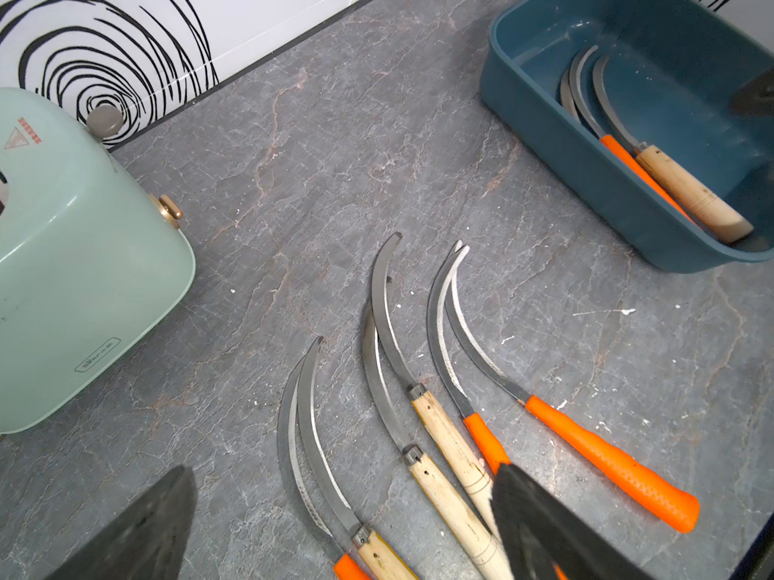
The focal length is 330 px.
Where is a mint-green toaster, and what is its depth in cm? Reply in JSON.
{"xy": [2, 333], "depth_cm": 20.5}
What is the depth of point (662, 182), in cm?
36.9
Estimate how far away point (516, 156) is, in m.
0.401
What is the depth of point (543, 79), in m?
0.432
